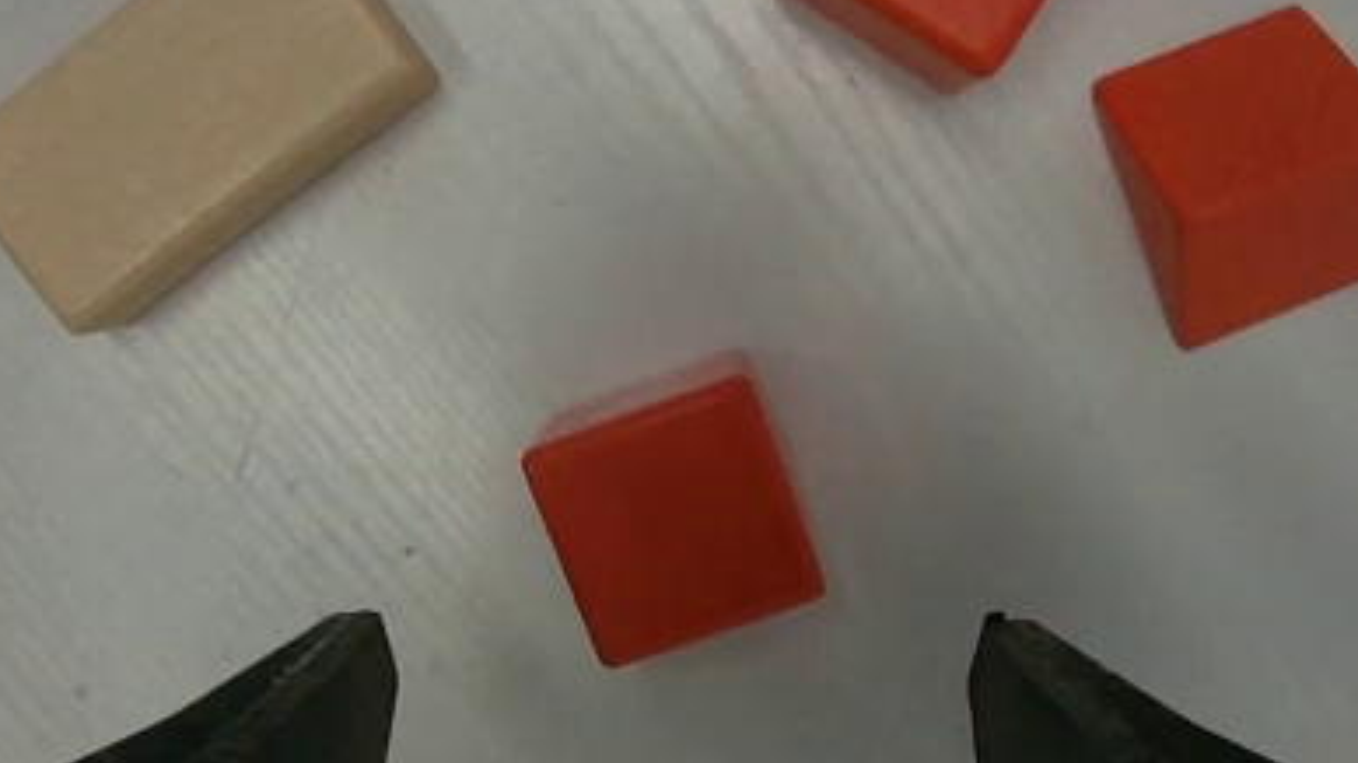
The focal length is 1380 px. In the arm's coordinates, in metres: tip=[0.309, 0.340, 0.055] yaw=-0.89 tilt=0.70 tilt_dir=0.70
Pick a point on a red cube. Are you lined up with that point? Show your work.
Red cube: at (659, 484)
Spot straight below the gripper: (679, 597)
Offset right in the picture ≈ -0.002 m
Offset up in the picture ≈ 0.015 m
Picture right, in the arm's axes = (cos(yaw), sin(yaw)) = (cos(-0.89), sin(-0.89)) = (0.629, -0.777)
Picture up, in the arm's axes = (-sin(yaw), cos(yaw)) = (0.777, 0.629)
Move = offset right × picture right + offset up × picture up = -0.002 × (0.629, -0.777) + 0.015 × (0.777, 0.629) = (0.010, 0.011) m
Goal = tip + move = (0.309, 0.340) + (0.010, 0.011) = (0.319, 0.351) m
Length of the move = √(0.010² + 0.011²) = 0.015 m
Lined up (within 0.02 m)? 0.015 < 0.02, so yes
